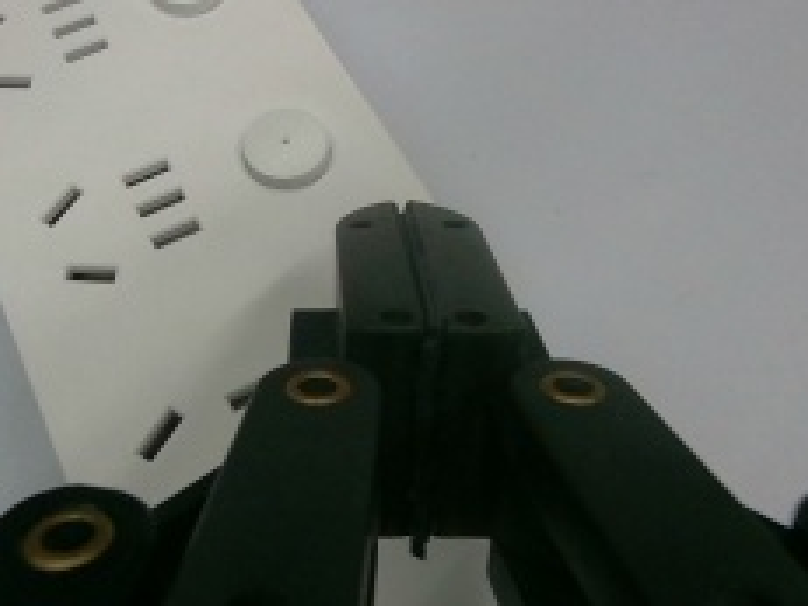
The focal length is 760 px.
Question: Not the length, the width: how wide is the round button?
Answer: Looks like 1.4cm.

Question: Guess how far the round button is from the lens.
Answer: Roughly 12.5cm from the viewpoint.

